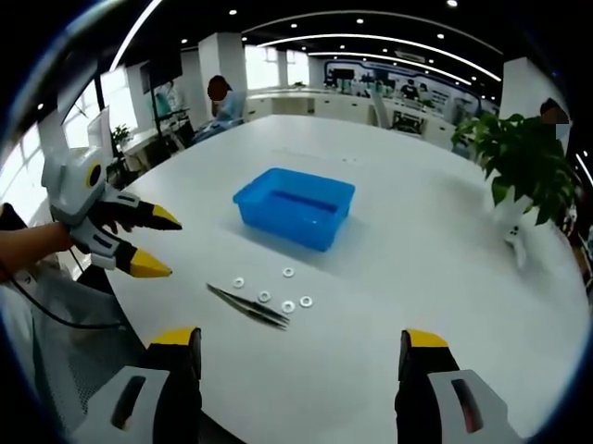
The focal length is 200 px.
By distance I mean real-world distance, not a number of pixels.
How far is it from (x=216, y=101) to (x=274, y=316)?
2268mm

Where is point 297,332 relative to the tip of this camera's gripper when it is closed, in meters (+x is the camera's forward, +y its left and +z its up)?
(0.074, 0.005, -0.047)

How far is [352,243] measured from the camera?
29.1 cm

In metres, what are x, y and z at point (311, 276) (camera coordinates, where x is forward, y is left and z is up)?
(0.253, -0.017, -0.054)

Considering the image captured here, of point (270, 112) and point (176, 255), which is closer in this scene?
point (176, 255)

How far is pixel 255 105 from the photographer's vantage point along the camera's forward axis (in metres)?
2.733

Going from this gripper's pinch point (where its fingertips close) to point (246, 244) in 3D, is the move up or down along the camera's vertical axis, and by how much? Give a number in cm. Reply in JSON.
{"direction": "up", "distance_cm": 4.7}

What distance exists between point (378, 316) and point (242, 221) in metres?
0.263

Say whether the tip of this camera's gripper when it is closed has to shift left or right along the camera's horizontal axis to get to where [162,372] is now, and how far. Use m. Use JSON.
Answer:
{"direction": "left", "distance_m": 0.061}

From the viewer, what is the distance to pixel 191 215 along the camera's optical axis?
0.356 metres

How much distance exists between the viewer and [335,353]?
7.07 inches

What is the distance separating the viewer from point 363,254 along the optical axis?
0.275 metres

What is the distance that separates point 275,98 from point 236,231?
3.210m

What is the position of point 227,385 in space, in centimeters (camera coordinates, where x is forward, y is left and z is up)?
(15.2, 7.6, -15.9)

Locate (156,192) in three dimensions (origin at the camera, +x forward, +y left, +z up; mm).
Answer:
(443, 409, 122)

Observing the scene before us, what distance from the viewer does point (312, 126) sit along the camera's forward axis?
801 millimetres

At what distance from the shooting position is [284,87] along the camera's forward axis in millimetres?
4679

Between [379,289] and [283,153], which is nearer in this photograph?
[379,289]

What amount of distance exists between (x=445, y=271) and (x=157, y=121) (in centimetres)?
204.3

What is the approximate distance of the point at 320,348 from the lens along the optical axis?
7.30 inches

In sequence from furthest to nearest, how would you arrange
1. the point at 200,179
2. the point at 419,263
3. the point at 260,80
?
the point at 260,80 > the point at 200,179 > the point at 419,263

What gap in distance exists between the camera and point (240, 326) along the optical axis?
0.669 ft

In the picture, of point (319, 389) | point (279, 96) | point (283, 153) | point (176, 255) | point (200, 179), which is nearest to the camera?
point (319, 389)

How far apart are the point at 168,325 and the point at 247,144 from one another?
0.634 m

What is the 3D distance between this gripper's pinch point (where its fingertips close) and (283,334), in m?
0.089

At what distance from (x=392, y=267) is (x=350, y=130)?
713 mm

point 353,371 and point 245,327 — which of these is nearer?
point 353,371
